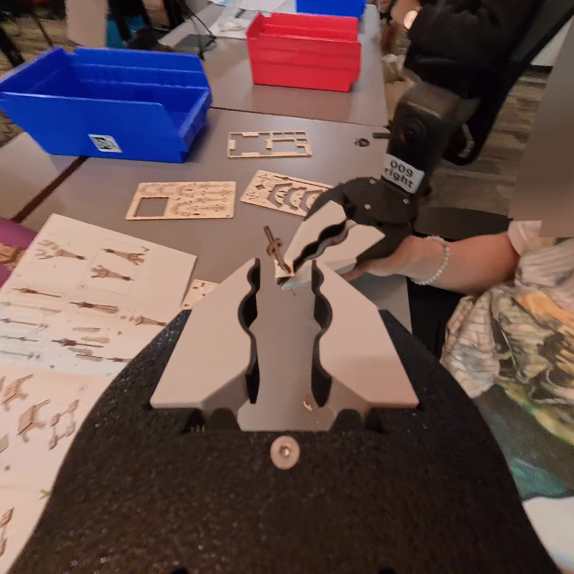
Of pixel [468, 160] and pixel [151, 256], which one is farther from the camera? Tell me briefly.
Pixel [468, 160] is farther.
How far is pixel [404, 411] from where the picture was taken? Tell me briefly.
Somewhere near 6.2 cm.
From this vantage point, how far off is pixel [30, 42]? Tell me briefly.
The camera is 275.0 cm from pixel [30, 42].
How far does the camera sit from pixel [189, 39]? Tell me briefly.
It's about 83.2 cm away.
camera to pixel [519, 375] distance pls
Tell me briefly.
Around 23.8 cm.
